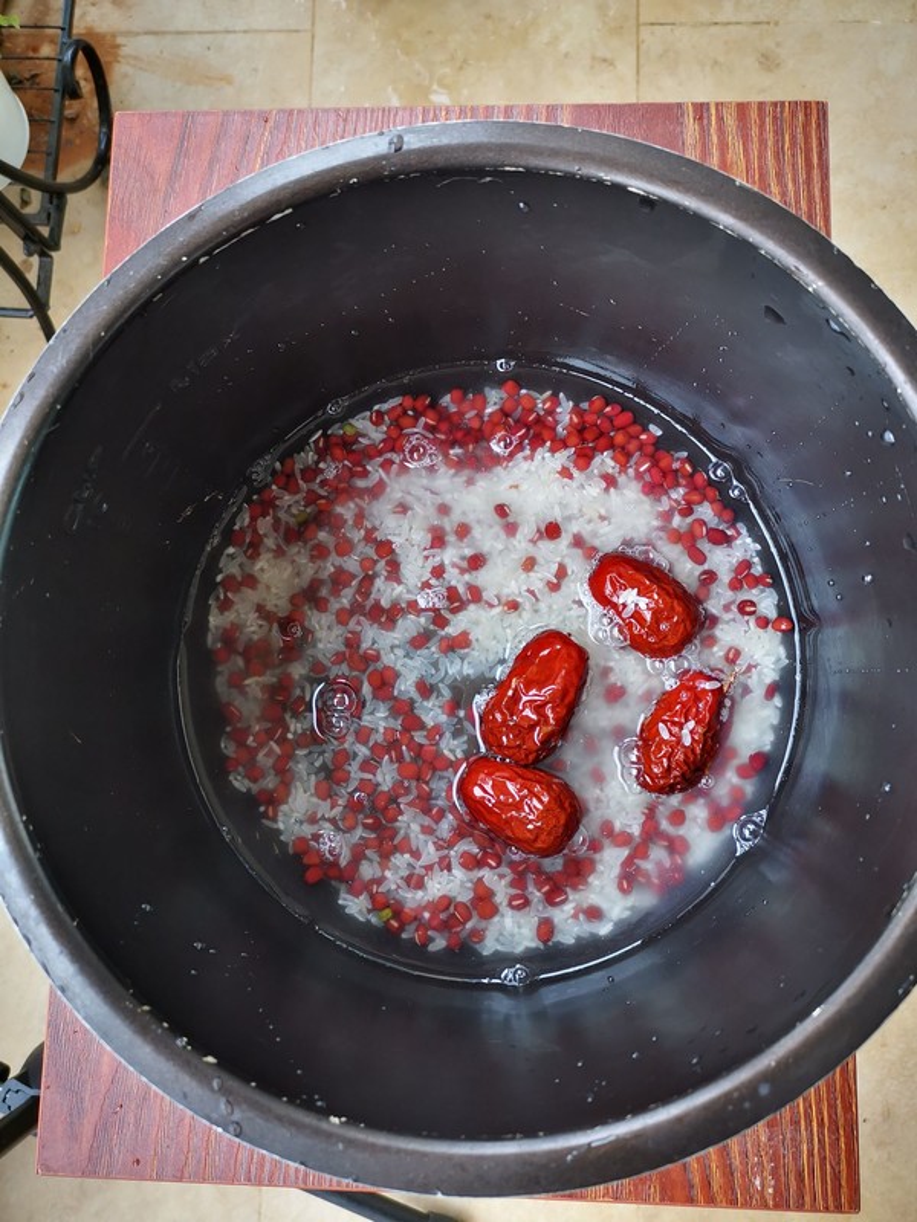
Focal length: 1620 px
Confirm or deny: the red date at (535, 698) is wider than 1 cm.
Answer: Yes.
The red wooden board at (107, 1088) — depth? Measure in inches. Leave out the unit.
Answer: 17.7
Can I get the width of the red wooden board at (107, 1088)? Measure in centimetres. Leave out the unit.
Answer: 22.2
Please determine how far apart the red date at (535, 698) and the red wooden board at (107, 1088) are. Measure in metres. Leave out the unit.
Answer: 0.166
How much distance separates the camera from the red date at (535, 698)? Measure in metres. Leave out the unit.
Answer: 0.492
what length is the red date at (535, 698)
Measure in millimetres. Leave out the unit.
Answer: 41
